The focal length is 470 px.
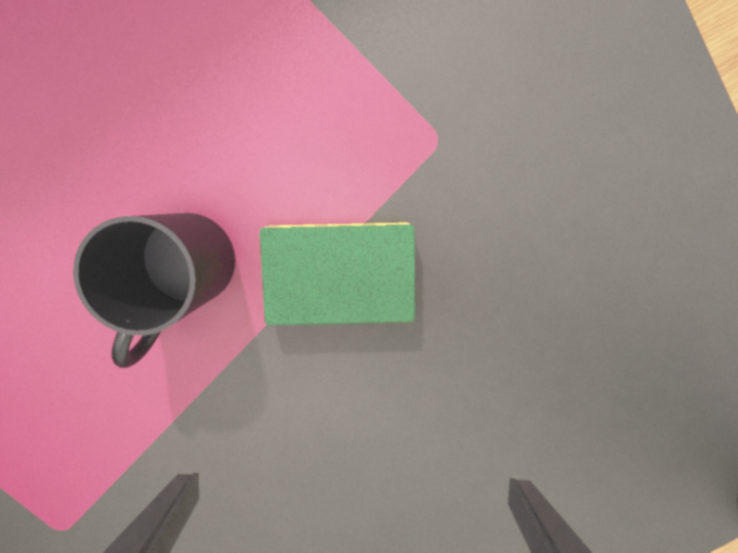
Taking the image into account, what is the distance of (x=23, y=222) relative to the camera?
0.348 meters

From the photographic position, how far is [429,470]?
384 mm

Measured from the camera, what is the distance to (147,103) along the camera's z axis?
336 millimetres

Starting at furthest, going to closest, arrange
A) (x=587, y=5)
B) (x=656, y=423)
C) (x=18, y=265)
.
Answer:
(x=656, y=423), (x=18, y=265), (x=587, y=5)

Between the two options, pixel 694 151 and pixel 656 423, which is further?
pixel 656 423

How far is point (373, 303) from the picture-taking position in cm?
33.3

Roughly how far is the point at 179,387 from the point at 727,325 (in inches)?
17.07

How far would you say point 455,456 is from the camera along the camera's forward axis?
1.253 feet

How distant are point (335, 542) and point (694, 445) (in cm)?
30.7

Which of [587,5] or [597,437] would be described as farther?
[597,437]

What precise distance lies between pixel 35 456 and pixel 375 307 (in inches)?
11.94

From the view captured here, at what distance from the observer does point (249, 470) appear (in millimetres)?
382

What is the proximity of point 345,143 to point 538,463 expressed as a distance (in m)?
0.298

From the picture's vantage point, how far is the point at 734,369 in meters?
0.373

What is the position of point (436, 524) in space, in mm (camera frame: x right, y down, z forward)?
(56, 208, 392)

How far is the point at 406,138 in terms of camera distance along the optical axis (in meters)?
0.342

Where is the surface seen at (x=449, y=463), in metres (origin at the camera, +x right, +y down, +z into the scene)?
(0.066, 0.153, 0.383)
